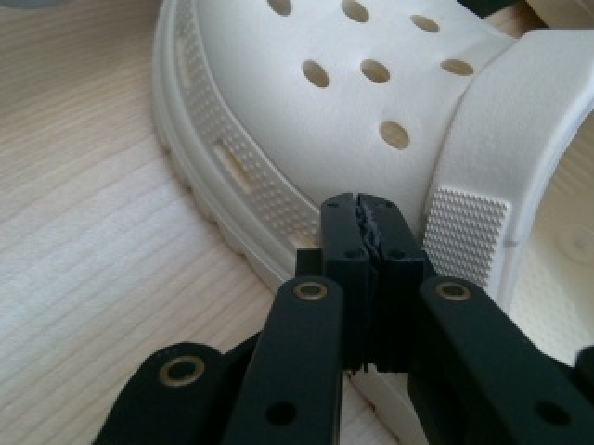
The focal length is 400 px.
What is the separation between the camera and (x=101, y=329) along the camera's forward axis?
0.134 metres

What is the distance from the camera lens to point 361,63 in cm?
10.9

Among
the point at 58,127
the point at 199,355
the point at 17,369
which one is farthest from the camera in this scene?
the point at 58,127

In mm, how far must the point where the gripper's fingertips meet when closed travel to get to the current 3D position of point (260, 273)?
49

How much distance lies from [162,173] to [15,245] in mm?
52

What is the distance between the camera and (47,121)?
0.146 m

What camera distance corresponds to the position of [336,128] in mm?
102

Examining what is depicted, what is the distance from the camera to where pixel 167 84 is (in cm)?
13.1

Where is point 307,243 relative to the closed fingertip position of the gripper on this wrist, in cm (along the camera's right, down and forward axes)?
(-1.2, 0.4, 0.7)

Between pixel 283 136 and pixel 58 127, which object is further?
pixel 58 127

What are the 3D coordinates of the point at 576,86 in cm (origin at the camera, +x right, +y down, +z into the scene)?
(5.9, -2.9, 8.1)

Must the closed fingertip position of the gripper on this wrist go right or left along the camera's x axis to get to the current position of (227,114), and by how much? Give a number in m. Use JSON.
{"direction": "left", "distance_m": 0.034}

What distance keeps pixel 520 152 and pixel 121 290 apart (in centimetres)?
12.6

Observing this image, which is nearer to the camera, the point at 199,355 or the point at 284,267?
the point at 199,355

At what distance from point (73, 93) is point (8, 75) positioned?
0.021 metres

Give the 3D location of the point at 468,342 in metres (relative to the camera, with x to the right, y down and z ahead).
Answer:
(0.026, 0.018, 0.060)

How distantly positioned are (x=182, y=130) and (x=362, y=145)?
0.061m

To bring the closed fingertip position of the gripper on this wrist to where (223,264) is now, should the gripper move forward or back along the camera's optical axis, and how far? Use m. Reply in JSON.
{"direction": "forward", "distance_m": 0.040}

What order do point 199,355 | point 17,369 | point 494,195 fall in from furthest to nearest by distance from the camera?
point 17,369
point 494,195
point 199,355

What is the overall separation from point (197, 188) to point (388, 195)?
70 millimetres

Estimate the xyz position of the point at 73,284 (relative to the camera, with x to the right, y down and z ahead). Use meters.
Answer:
(-0.073, 0.020, 0.135)

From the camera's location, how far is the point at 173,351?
6.4cm

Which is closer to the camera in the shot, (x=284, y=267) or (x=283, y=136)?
(x=283, y=136)

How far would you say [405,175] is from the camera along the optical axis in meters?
0.098

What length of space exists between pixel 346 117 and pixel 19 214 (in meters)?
0.112

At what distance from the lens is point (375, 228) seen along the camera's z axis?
90 millimetres

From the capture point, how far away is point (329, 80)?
0.344ft
